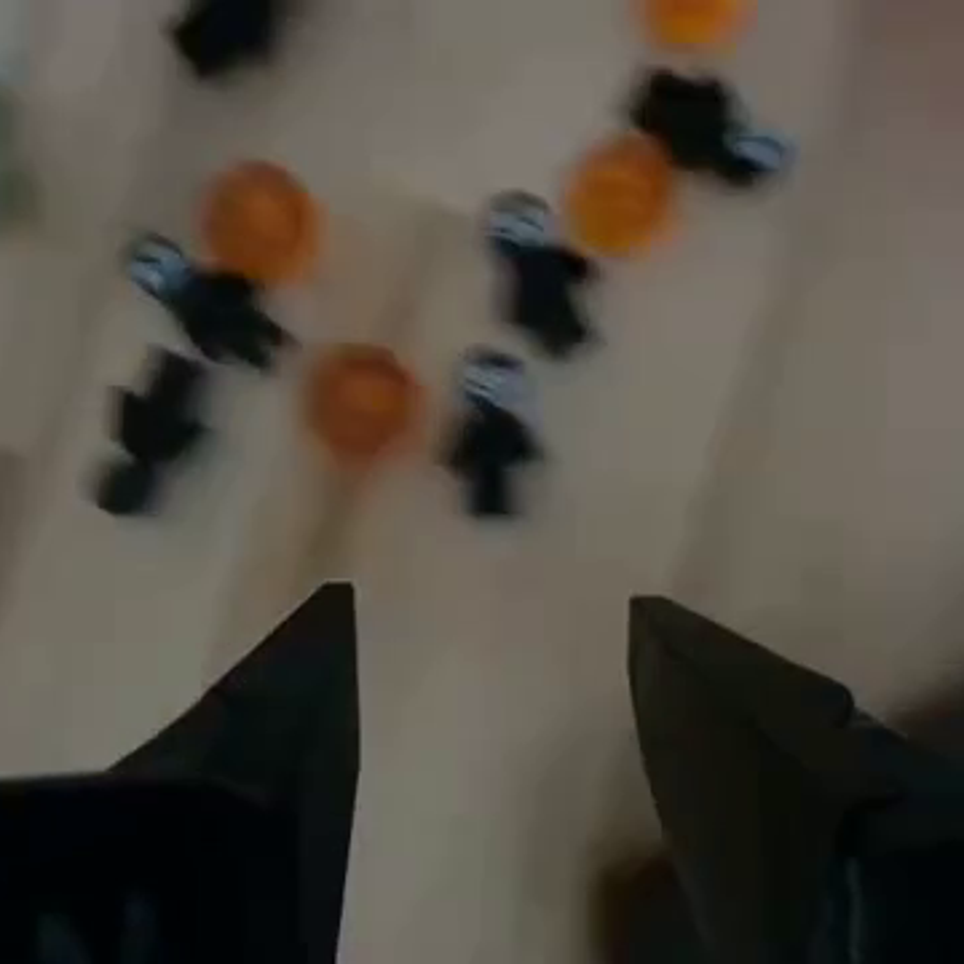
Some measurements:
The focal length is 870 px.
Query: After mirroring the image top-to-bottom, is the orange Halloween decoration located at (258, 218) on the left or right side?
Result: Left
Query: If this photo were placed immediately to the left of another photo, would the orange Halloween decoration be closer to the join than to this photo's outer edge?
Result: No
Query: If pixels are streamed from the bottom row upward, does the orange Halloween decoration arrive before the orange pumpkin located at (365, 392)?
Result: No
